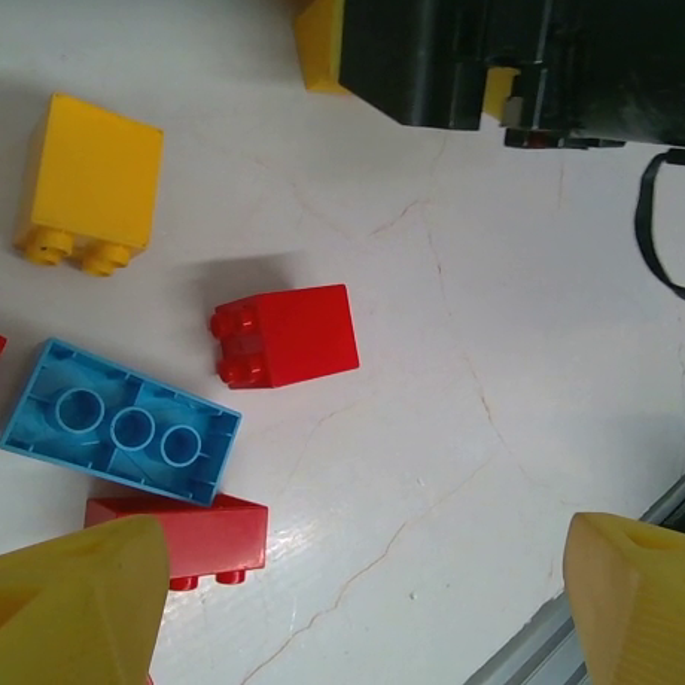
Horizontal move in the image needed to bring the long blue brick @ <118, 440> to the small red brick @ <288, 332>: right.
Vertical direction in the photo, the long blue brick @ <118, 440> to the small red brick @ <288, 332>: up.
